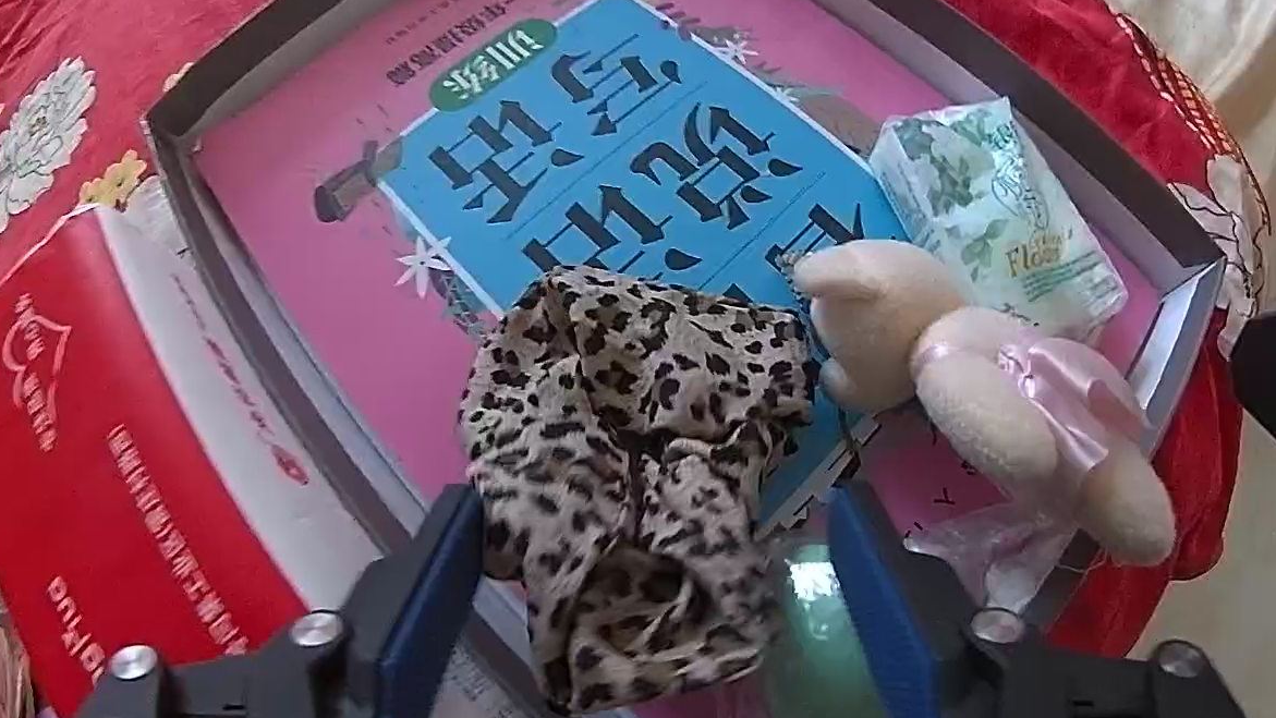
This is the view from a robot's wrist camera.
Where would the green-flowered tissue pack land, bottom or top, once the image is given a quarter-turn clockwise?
bottom
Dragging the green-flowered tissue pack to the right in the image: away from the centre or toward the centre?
away from the centre
